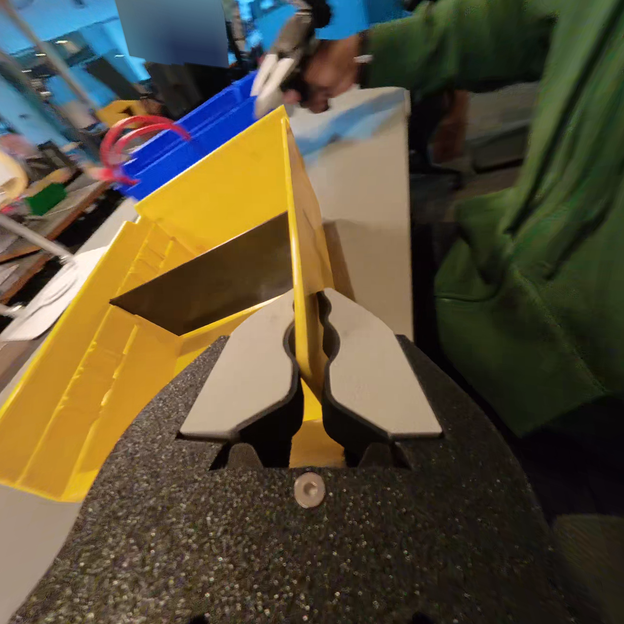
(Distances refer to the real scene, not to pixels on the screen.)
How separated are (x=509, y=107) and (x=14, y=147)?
475.0 centimetres

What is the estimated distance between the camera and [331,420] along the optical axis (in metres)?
0.07

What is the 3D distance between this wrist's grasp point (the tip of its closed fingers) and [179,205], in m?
0.25

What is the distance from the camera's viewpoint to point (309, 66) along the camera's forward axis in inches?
15.69

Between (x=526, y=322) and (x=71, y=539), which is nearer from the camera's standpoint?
(x=71, y=539)

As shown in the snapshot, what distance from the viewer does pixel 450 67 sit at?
0.38 meters

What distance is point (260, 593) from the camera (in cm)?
3.8

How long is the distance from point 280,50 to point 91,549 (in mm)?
563

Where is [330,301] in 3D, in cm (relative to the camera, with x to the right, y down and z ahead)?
(0.8, -0.4, 11.3)

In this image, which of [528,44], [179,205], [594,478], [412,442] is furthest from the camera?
[528,44]

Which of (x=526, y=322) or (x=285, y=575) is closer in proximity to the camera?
(x=285, y=575)

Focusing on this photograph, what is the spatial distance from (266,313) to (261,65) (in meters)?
0.52

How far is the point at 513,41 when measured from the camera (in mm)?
335

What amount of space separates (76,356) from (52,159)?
4332 millimetres

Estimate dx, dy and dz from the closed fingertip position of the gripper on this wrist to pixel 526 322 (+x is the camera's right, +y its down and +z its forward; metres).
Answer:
(0.185, 0.019, 0.082)

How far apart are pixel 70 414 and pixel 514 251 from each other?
1.254 ft

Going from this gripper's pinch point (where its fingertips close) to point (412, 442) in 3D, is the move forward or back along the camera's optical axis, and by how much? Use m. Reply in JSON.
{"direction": "back", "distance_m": 0.082}

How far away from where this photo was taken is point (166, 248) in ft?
1.05

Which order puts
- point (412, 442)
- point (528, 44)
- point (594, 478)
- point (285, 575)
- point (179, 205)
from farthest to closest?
point (528, 44), point (179, 205), point (594, 478), point (412, 442), point (285, 575)

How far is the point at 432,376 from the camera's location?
0.257 ft

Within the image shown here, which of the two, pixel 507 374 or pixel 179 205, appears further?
pixel 179 205

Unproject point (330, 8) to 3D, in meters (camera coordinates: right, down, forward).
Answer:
(0.027, -0.448, 0.386)

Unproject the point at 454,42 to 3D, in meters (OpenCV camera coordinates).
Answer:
(0.197, -0.373, 0.363)

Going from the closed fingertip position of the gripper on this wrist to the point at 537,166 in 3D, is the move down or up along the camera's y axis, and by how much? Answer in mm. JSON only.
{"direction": "up", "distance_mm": 111}

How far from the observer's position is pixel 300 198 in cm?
17.6

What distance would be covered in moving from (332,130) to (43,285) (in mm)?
1783

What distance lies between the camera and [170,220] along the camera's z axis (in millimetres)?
320
